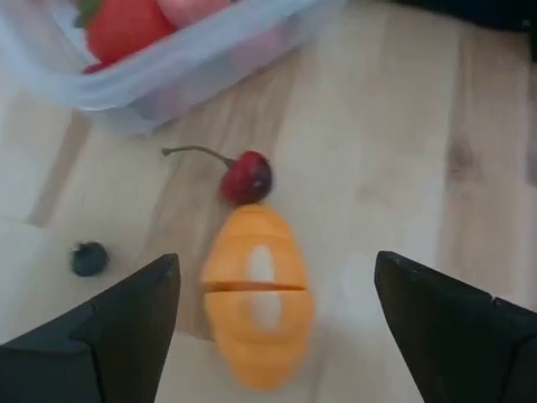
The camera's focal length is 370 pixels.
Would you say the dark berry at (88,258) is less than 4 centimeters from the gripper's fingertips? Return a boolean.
False
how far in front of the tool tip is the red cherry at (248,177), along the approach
Approx. 6.0 centimeters.
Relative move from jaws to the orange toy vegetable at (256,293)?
0.6 centimeters left, 1.8 centimeters down, 1.2 centimeters forward.
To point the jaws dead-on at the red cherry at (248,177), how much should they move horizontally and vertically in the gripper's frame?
0.9 centimeters left, 1.0 centimeters up.
